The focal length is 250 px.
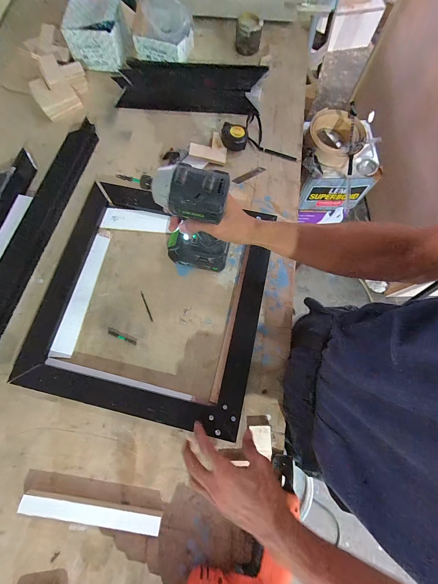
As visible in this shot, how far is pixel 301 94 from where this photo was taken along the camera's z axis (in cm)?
69.6

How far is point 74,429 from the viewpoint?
44.3 centimetres

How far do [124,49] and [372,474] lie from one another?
106.2cm

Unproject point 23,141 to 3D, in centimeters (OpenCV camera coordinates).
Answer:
(-48.6, -37.5, 61.5)

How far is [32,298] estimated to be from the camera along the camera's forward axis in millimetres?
505

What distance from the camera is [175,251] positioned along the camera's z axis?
0.50 m

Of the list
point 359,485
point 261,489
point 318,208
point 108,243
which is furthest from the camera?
point 318,208

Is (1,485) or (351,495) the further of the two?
(1,485)

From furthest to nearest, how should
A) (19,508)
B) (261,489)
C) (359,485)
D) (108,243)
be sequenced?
1. (108,243)
2. (19,508)
3. (261,489)
4. (359,485)

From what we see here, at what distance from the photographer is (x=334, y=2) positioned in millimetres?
1310

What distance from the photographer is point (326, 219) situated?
966 mm

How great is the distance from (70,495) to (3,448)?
147 mm

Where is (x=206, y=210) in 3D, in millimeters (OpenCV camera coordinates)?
(-17, -107, 325)

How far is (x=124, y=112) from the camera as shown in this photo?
65.3cm

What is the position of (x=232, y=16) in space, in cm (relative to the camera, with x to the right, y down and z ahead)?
(4.1, -83.4, 74.9)

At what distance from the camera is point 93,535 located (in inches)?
15.52

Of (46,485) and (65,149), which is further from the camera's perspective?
(65,149)

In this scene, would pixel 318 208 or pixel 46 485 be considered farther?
pixel 318 208

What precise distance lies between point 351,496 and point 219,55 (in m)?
1.07

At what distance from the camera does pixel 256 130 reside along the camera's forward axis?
0.63 metres

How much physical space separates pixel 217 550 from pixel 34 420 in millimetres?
379

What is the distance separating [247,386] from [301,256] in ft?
0.84

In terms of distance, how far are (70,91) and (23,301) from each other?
1.791 feet
